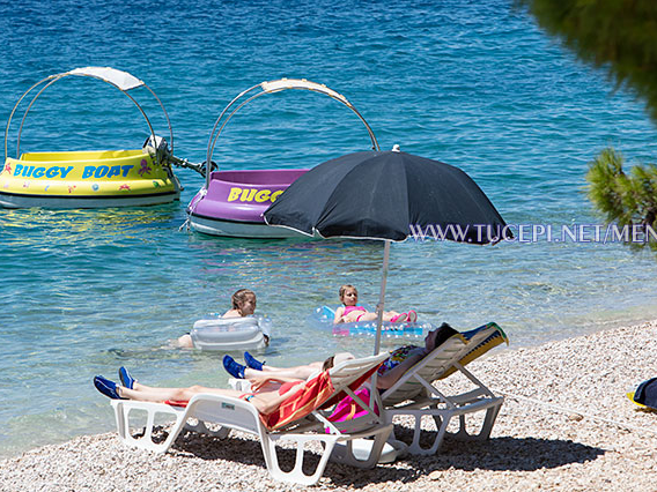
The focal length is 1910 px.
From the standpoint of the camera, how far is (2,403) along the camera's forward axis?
1599 cm

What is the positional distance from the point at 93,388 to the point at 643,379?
15.6 ft

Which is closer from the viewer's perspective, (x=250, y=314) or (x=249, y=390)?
(x=249, y=390)

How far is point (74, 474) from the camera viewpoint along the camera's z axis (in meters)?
11.8

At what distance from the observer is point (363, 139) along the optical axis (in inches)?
1735

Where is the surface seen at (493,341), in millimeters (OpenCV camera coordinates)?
(1058, 612, 12300)

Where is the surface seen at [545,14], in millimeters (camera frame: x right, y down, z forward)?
(589, -630, 5199)

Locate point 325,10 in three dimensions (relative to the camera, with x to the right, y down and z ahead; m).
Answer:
(-0.11, -8.90, 72.17)

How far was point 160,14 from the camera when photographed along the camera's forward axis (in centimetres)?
7356

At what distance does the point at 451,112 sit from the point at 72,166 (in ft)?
65.3

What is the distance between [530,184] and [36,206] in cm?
931

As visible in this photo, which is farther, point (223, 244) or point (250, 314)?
point (223, 244)

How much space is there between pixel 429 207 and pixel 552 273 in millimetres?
13039

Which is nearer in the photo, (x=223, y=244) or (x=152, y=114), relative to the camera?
(x=223, y=244)

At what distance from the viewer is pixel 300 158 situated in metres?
39.4

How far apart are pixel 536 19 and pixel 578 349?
12.1 metres

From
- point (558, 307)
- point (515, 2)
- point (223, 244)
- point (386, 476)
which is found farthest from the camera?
point (223, 244)

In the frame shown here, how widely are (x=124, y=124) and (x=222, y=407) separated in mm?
37634

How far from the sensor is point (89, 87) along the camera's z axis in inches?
2249

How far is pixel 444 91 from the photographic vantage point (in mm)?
53516

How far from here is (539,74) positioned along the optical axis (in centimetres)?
5706

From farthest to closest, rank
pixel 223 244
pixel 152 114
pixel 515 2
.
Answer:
pixel 152 114
pixel 223 244
pixel 515 2

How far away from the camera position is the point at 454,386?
15.6 meters
